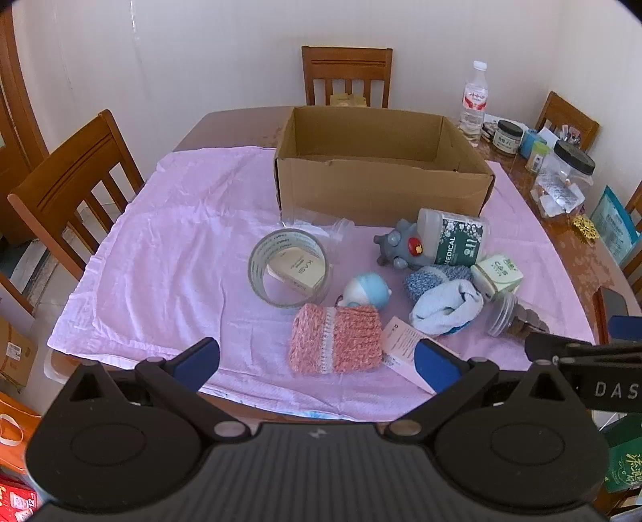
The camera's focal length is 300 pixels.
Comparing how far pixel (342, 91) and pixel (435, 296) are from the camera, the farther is pixel (342, 91).
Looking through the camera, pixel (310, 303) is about 272 mm away.
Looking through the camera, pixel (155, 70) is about 1034 mm away.
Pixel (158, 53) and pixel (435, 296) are 1514 mm apart.
